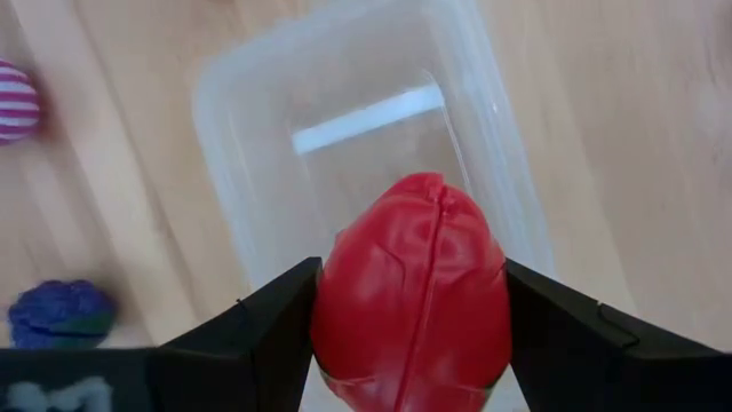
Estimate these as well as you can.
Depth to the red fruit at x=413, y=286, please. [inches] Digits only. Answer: 2.7
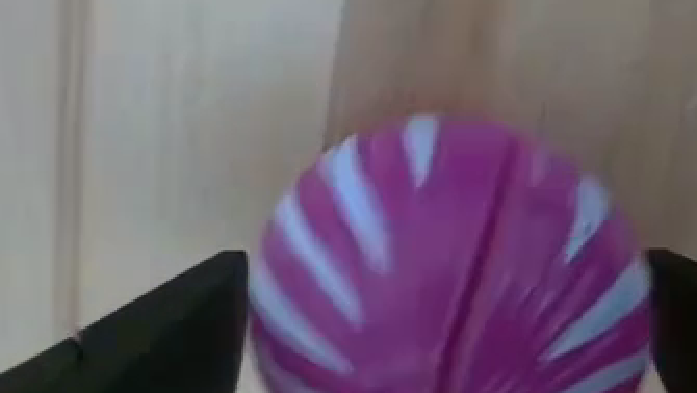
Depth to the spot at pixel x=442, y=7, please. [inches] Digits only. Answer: 4.1
